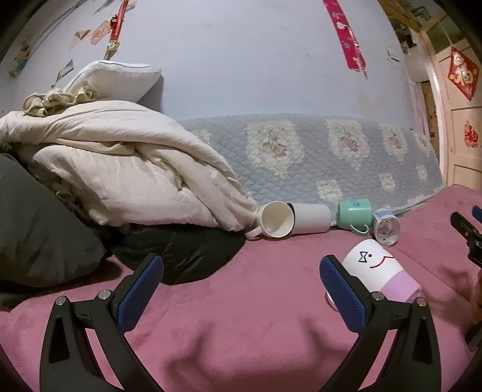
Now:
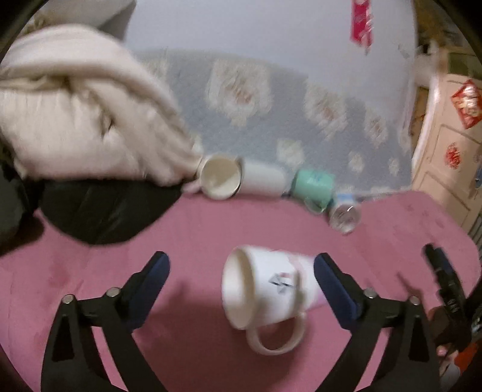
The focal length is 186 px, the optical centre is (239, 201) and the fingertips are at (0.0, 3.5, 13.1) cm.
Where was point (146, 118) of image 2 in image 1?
[211, 178]
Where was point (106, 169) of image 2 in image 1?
[188, 217]
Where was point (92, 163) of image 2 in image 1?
[176, 212]
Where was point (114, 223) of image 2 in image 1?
[195, 261]
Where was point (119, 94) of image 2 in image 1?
[186, 159]
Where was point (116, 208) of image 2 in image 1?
[196, 249]
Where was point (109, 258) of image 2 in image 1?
[192, 291]
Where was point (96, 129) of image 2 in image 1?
[174, 186]
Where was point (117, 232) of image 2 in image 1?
[197, 269]
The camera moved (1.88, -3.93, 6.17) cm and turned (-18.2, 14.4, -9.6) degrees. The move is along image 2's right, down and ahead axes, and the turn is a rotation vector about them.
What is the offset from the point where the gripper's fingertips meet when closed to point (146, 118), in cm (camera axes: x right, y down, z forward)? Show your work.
Match in image 1: (211, 178)
Lens distortion: too large to triangulate
Depth by eye ≈ 22.1 cm
Right of the camera ≈ -13.3 cm
Down from the camera ≈ -11.7 cm
Offset = (right, down, depth) − fingertips = (-13.3, -11.7, 22.1) − (0.0, 3.5, 13.1) = (-13.3, -15.2, 9.0) cm
Would the fingertips close on that exact spot? no
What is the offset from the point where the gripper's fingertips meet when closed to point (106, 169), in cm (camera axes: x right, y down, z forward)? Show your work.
Match in image 1: (188, 217)
Lens distortion: too large to triangulate
Depth by eye ≈ 17.8 cm
Right of the camera ≈ -15.9 cm
Down from the camera ≈ -3.8 cm
Offset = (right, down, depth) − fingertips = (-15.9, -3.8, 17.8) − (0.0, 3.5, 13.1) = (-15.9, -7.3, 4.7) cm
Would the fingertips close on that exact spot? no
